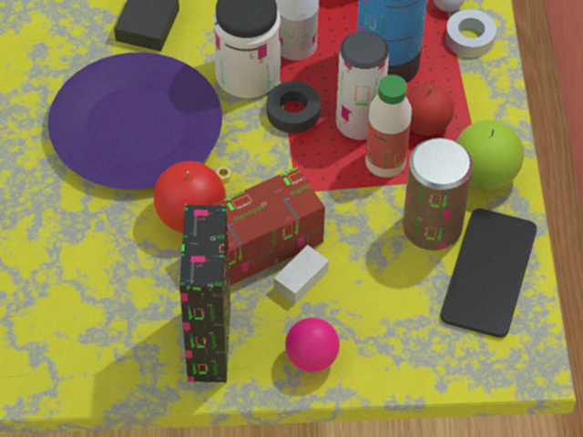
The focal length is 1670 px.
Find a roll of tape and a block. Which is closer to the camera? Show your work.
Roll of tape: at (473, 23), depth ≈ 198.5 cm
Block: at (301, 274), depth ≈ 176.8 cm
Compare the depths: 176.8 < 198.5
Closer to the camera: block
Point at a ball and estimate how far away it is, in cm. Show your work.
Location: (311, 344)
Edge pixels: (285, 344), (339, 344)
Span in pixels = 339 − 285 = 54 px
Real span ≈ 5.5 cm
Distance = focal length × real span ÷ span in pixels = 1670 × 5.5 ÷ 54 = 170.1 cm
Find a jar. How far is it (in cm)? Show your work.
Location: (247, 46)
Edge pixels: (214, 49), (279, 49)
Span in pixels = 279 − 214 = 65 px
Real span ≈ 7.3 cm
Distance = focal length × real span ÷ span in pixels = 1670 × 7.3 ÷ 65 = 187.6 cm
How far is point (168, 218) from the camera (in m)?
1.78
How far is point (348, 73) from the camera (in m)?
1.80
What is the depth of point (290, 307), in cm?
177.0
